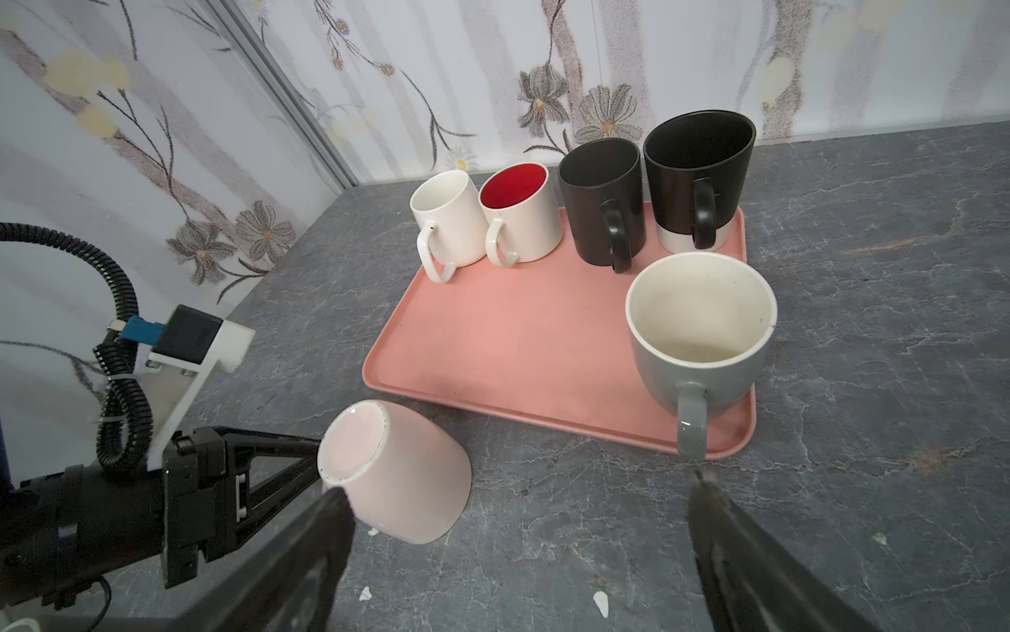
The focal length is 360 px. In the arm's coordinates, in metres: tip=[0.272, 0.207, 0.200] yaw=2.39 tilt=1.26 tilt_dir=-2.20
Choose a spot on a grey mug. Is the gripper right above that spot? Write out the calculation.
Grey mug: pixel (700, 338)
Where the gripper would land: (620, 601)
Gap right in the picture ≈ 0.094 m
Gap up in the picture ≈ 0.136 m
Picture right, in the arm's axes = (cos(yaw), sin(yaw)) = (cos(2.39), sin(2.39)) = (-0.731, 0.683)
Picture up, in the arm's axes = (-sin(yaw), cos(yaw)) = (-0.683, -0.731)
Move = gap right * picture right + gap up * picture up = 0.094 * (-0.731, 0.683) + 0.136 * (-0.683, -0.731) = (-0.162, -0.035) m
New position = tip + move = (0.272, 0.207) + (-0.162, -0.035) = (0.110, 0.172) m
Length of the move = sqrt((-0.162)^2 + (-0.035)^2) = 0.166 m
Lined up (within 0.02 m)? 0.166 >= 0.02, so no
